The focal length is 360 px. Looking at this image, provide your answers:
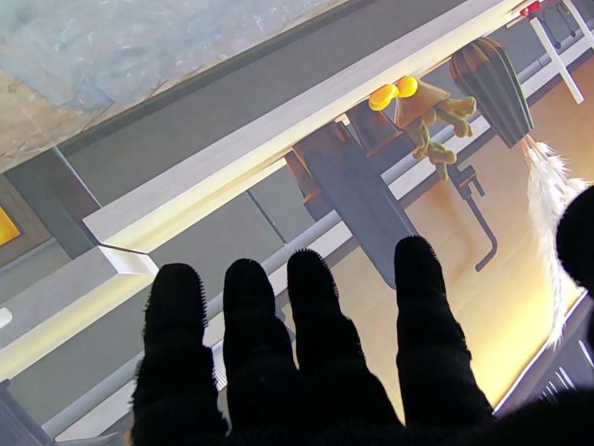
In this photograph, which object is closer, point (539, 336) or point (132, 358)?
point (132, 358)

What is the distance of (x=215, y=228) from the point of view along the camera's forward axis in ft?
1.512

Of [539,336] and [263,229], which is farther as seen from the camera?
[539,336]

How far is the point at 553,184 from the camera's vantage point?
59.7 cm

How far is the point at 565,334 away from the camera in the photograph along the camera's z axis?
0.574 metres

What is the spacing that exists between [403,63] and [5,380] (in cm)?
62.8

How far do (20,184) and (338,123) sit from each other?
37.5 cm

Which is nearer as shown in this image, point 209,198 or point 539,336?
point 209,198

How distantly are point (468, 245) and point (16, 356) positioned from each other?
1.893 ft

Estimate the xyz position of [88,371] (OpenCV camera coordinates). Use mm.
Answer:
(-221, 160, 420)

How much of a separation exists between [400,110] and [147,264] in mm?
403

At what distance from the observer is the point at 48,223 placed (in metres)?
0.425

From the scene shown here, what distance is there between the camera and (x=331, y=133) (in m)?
0.506

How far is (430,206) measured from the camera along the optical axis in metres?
0.528

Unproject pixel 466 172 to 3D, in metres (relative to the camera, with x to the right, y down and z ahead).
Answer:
(0.272, -0.081, 0.550)

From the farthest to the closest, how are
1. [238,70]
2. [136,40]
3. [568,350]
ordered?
[568,350] > [238,70] > [136,40]

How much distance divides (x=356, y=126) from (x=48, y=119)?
35.1cm

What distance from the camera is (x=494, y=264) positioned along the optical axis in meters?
0.548

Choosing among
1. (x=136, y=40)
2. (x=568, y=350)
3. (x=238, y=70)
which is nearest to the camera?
(x=136, y=40)

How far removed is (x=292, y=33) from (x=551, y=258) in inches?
22.04

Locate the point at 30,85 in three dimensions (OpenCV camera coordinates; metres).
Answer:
(-0.183, -0.096, 0.274)

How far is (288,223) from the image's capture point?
1.574ft

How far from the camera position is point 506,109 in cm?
58.2
